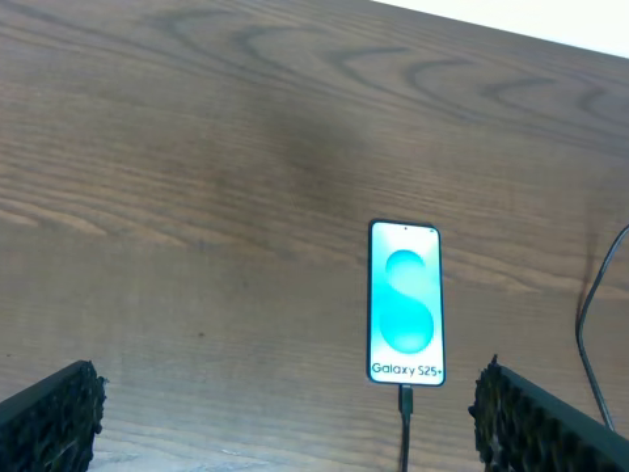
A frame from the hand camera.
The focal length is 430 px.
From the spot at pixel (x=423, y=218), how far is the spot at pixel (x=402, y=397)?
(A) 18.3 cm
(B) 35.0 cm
(A) 18.3 cm
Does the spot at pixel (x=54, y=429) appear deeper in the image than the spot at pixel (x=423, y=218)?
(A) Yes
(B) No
(B) No
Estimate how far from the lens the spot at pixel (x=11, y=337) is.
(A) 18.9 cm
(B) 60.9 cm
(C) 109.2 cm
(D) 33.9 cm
(D) 33.9 cm
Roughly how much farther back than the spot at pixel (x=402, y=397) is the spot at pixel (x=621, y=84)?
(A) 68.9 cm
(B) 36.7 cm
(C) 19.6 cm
(C) 19.6 cm
